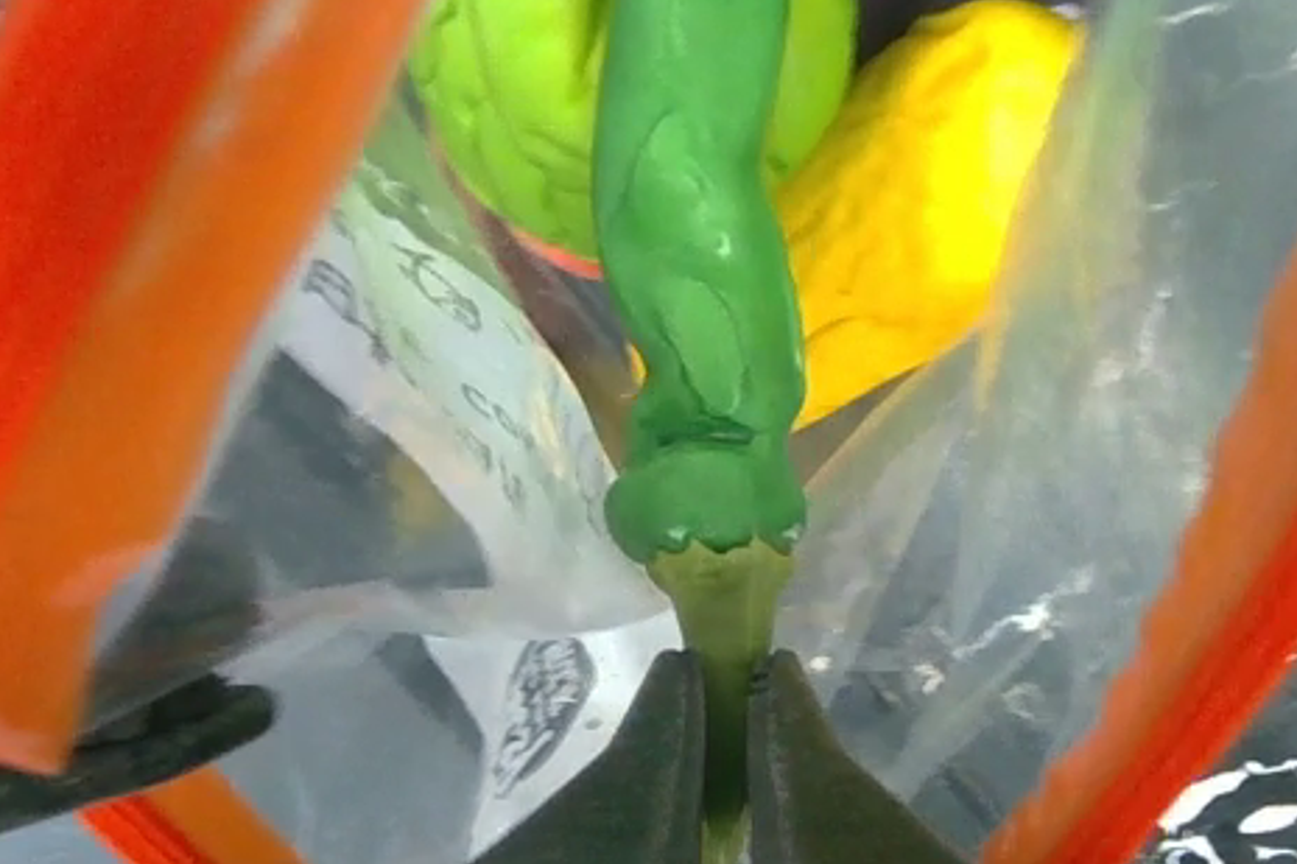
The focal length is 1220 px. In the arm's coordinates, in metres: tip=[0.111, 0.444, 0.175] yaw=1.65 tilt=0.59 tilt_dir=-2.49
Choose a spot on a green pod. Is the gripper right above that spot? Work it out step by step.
Green pod: pixel (691, 171)
Where the gripper would land: (952, 363)
Offset right in the picture ≈ -0.006 m
Offset up in the picture ≈ 0.059 m
Picture right, in the arm's axes = (cos(yaw), sin(yaw)) = (cos(1.65), sin(1.65)) = (-0.079, 0.997)
Picture up, in the arm's axes = (-sin(yaw), cos(yaw)) = (-0.997, -0.079)
Move = offset right * picture right + offset up * picture up = -0.006 * (-0.079, 0.997) + 0.059 * (-0.997, -0.079) = (-0.058, -0.011) m
Goal = tip + move = (0.111, 0.444) + (-0.058, -0.011) = (0.053, 0.433) m
Length of the move = sqrt((-0.058)^2 + (-0.011)^2) = 0.059 m
Lined up (within 0.02 m)? 0.059 >= 0.02, so no
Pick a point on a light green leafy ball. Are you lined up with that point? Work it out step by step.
Light green leafy ball: pixel (510, 46)
Where the gripper would land: (952, 363)
Offset right in the picture ≈ -0.047 m
Offset up in the picture ≈ 0.071 m
Picture right, in the arm's axes = (cos(yaw), sin(yaw)) = (cos(1.65), sin(1.65)) = (-0.079, 0.997)
Picture up, in the arm's axes = (-sin(yaw), cos(yaw)) = (-0.997, -0.079)
Move = offset right * picture right + offset up * picture up = -0.047 * (-0.079, 0.997) + 0.071 * (-0.997, -0.079) = (-0.067, -0.052) m
Goal = tip + move = (0.111, 0.444) + (-0.067, -0.052) = (0.044, 0.392) m
Length of the move = sqrt((-0.067)^2 + (-0.052)^2) = 0.085 m
Lined up (within 0.02 m)? 0.085 >= 0.02, so no
